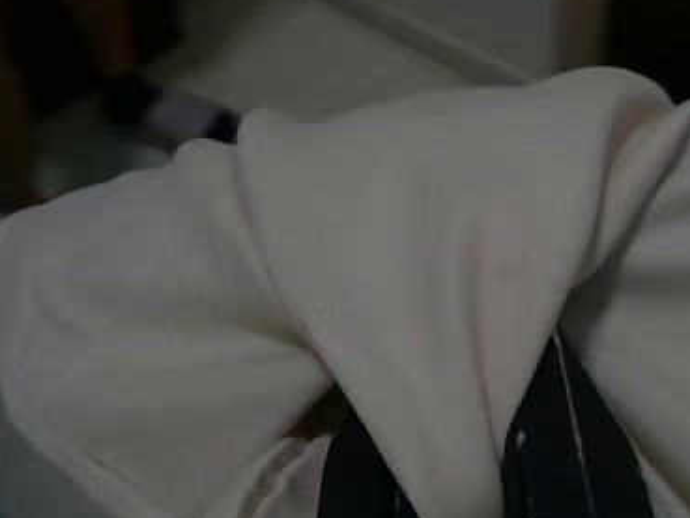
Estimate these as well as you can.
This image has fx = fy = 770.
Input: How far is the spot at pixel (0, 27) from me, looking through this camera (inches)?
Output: about 33.8 in
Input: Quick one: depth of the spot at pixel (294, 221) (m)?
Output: about 0.093 m
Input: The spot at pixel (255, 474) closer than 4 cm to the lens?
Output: no
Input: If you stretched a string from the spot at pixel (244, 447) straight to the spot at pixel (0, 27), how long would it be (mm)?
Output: about 889 mm
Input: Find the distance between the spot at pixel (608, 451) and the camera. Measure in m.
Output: about 0.069 m
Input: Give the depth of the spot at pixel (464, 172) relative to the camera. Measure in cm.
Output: about 9.6 cm
